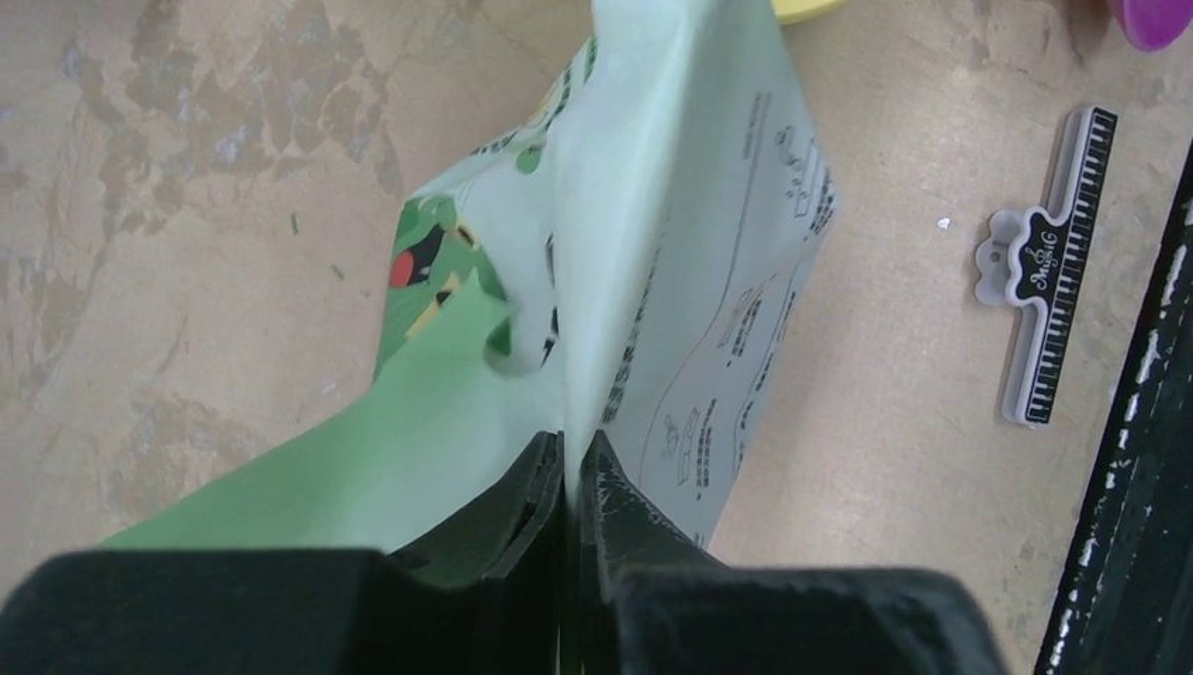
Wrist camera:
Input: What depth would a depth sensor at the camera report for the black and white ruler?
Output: Estimated at 10.5 inches.
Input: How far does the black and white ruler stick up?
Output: It's 0.9 inches tall.
